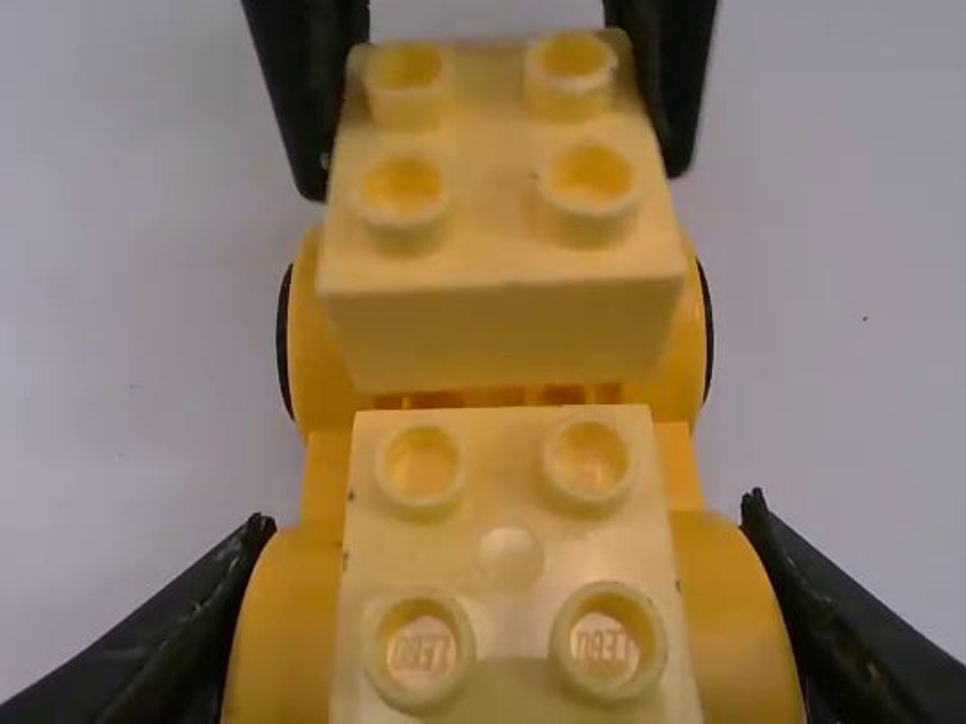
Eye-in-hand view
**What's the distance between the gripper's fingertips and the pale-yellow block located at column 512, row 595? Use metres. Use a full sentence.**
From the end effector fingertips to the pale-yellow block located at column 512, row 595 it is 0.028 metres.

